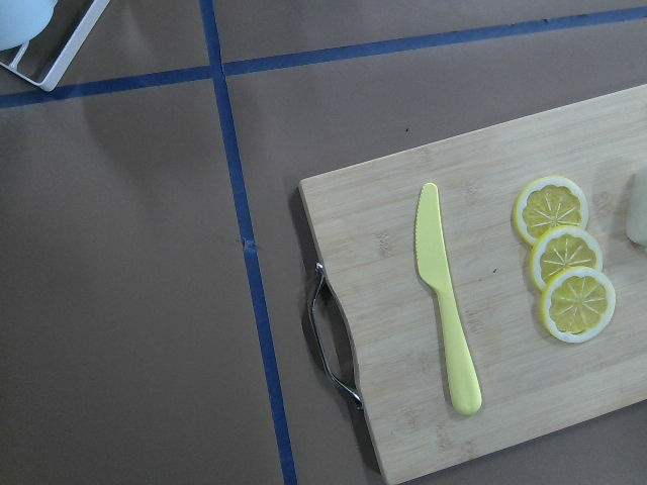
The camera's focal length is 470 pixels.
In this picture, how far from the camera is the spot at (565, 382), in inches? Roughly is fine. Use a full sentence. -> The spot at (565, 382) appears at a camera distance of 14 inches.
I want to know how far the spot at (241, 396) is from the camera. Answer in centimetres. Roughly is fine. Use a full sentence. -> The camera sees the spot at (241, 396) at a depth of 35 centimetres.
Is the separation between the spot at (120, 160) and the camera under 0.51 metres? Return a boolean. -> True
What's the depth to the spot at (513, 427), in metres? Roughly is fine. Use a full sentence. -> The spot at (513, 427) sits 0.36 metres from the camera.
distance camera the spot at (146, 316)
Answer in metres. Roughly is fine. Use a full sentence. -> From where the picture was taken, the spot at (146, 316) is about 0.35 metres away.
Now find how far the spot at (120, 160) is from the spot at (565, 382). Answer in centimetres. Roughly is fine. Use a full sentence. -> From the spot at (565, 382) to the spot at (120, 160) it is 38 centimetres.
